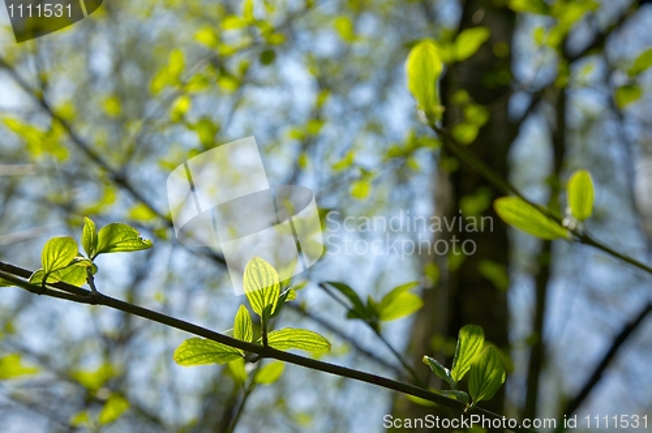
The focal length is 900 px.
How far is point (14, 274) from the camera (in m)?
0.269
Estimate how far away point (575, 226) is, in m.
0.385
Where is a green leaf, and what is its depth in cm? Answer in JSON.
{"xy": [424, 76], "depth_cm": 39.6}
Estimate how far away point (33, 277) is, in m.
0.277
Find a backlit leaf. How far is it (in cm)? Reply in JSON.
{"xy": [205, 352], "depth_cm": 29.9}
